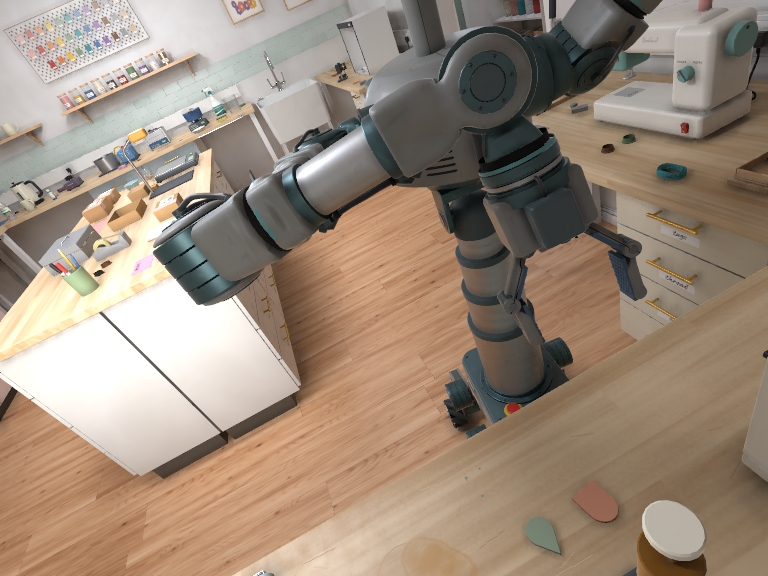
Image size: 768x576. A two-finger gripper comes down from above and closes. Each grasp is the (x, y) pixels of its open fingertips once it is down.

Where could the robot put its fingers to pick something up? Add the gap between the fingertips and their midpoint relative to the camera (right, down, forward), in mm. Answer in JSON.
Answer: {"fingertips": [[622, 530], [725, 569]], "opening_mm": 54, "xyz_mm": [182, 165, 266]}

